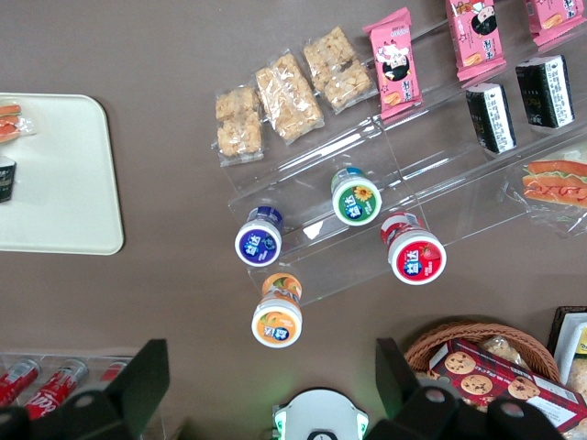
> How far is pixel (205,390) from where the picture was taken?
about 71.9 cm
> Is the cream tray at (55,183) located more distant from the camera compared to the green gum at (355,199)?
yes
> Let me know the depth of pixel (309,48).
about 48.5 cm
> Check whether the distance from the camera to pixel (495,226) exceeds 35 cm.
yes
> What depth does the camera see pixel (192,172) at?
about 57.2 cm
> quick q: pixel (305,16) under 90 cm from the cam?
yes
